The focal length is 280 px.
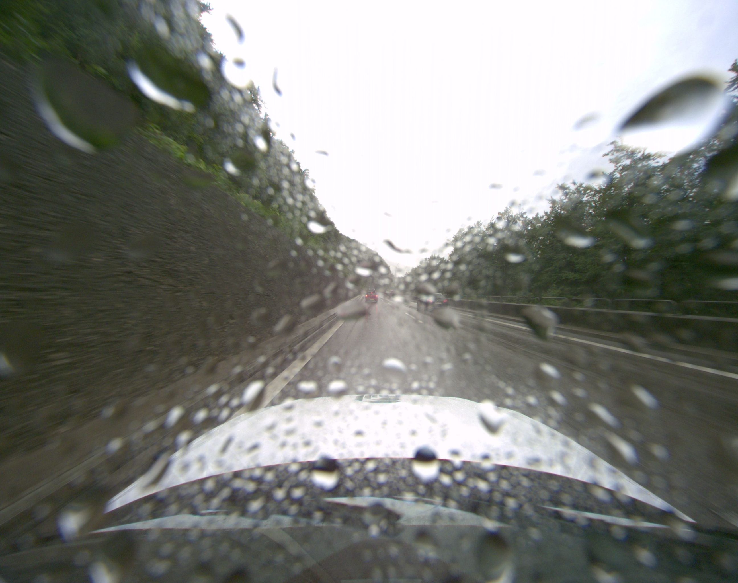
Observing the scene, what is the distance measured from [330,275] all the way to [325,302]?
7476 millimetres

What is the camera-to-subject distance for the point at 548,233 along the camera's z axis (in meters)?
31.8

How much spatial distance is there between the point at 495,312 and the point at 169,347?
1748 cm

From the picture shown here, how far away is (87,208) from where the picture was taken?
357 cm

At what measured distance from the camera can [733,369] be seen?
5173 mm

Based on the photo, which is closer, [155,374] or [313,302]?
[155,374]

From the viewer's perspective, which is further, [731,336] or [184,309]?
[731,336]

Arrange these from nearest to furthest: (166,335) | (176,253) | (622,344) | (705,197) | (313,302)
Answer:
(166,335), (176,253), (622,344), (313,302), (705,197)

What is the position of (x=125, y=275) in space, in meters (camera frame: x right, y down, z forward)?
(-3.52, -0.20, 3.91)

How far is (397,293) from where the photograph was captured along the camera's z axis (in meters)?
76.4

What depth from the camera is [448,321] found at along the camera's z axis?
19.6 meters

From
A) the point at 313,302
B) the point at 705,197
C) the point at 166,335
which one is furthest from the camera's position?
the point at 705,197

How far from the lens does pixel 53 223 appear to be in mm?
3176

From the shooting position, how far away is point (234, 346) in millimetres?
6085

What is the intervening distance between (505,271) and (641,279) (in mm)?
22707

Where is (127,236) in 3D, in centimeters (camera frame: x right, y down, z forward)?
(-368, -79, 412)

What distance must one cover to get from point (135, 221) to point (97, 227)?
0.72 meters

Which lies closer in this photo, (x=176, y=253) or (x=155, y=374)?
(x=155, y=374)

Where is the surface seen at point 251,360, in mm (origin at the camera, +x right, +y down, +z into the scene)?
(-2542, 1441, 5707)

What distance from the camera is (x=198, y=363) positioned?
15.9ft

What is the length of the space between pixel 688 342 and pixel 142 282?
11.8 meters

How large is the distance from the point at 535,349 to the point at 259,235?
9345 millimetres

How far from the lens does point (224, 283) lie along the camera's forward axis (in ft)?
21.3
